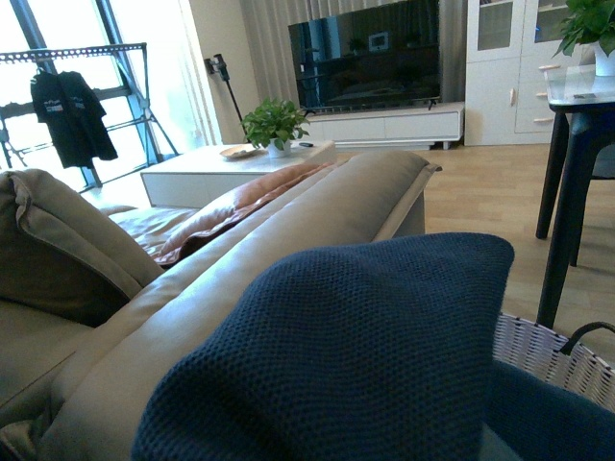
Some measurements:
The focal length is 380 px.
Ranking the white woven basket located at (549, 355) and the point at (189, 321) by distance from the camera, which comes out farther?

the white woven basket located at (549, 355)

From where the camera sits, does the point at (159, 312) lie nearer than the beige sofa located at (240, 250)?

yes

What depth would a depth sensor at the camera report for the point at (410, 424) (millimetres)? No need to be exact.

66 mm

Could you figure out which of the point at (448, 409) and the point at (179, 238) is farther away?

the point at (179, 238)

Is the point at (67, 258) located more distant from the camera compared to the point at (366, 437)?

yes

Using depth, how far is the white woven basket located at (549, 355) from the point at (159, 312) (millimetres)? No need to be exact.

722 mm

